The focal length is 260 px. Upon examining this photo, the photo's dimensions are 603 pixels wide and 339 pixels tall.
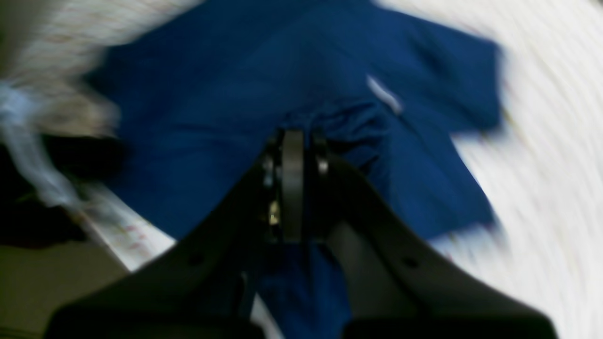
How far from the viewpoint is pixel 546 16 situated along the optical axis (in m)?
0.324

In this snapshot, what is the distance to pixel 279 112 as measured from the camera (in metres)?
0.328

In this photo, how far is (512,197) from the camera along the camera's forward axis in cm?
27.6

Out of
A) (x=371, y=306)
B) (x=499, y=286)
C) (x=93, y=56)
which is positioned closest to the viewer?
(x=371, y=306)

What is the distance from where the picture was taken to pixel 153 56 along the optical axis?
1.223ft

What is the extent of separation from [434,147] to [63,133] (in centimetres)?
49.0

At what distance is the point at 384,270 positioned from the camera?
2.24 inches

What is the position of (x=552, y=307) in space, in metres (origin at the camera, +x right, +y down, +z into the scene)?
(0.245, 0.135, 0.248)

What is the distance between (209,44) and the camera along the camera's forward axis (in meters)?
0.365

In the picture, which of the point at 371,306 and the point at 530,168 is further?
the point at 530,168

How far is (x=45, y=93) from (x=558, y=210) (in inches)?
26.81

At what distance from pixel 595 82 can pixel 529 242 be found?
0.212 metres

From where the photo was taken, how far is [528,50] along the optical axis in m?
0.314

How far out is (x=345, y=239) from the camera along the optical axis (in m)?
0.080

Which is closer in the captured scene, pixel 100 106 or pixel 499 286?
pixel 499 286

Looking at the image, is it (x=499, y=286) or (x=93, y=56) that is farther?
(x=93, y=56)

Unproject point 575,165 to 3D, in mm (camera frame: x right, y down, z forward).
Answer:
(299, -5, 277)

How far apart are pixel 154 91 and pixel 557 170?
1.636ft

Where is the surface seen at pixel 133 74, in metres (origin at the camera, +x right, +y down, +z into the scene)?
(-0.242, -0.138, 0.368)

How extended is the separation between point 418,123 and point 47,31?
0.594m

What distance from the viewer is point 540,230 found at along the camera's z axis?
10.46 inches

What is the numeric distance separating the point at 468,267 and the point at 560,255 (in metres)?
0.093

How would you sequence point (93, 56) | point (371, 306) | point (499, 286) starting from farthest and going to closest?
point (93, 56) > point (499, 286) > point (371, 306)
